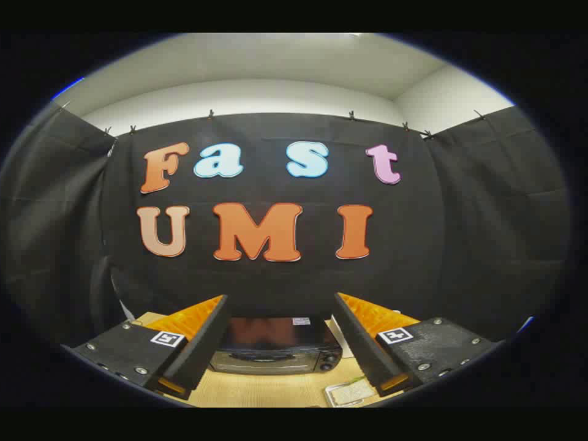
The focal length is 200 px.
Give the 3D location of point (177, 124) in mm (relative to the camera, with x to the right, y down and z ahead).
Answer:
(-621, -613, 838)

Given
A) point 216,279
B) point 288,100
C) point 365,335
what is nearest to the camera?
point 365,335

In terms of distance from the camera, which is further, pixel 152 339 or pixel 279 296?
pixel 279 296

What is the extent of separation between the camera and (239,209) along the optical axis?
805mm

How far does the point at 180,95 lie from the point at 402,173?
1793 mm

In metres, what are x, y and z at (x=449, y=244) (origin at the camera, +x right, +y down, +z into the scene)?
(0.845, 0.132, 0.836)

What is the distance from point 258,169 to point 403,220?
2.408 ft

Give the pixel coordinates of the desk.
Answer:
(263, 391)

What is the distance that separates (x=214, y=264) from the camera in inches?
31.32

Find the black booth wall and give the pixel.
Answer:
(275,282)

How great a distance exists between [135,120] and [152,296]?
159.7 centimetres

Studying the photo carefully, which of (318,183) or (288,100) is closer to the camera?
(318,183)

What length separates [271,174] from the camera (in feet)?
2.735

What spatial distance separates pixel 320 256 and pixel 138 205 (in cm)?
93.1

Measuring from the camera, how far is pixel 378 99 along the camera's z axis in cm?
149.1

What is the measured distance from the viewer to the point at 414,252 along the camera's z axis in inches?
34.19

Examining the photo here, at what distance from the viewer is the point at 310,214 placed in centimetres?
83.3

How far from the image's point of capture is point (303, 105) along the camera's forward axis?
1350mm

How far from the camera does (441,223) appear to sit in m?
0.891
